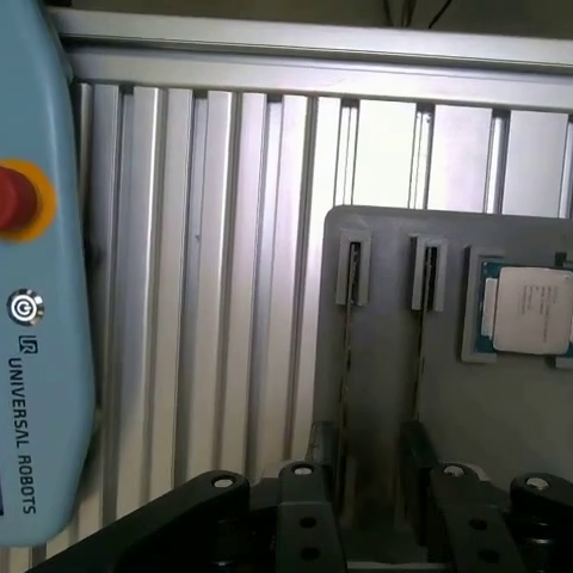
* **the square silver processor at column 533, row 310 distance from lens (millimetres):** 230
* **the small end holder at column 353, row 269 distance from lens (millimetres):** 223
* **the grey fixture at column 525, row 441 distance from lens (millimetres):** 247
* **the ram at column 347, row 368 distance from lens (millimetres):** 246
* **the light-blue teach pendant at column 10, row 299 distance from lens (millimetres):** 220
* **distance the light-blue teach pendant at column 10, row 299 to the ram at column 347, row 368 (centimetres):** 16.7
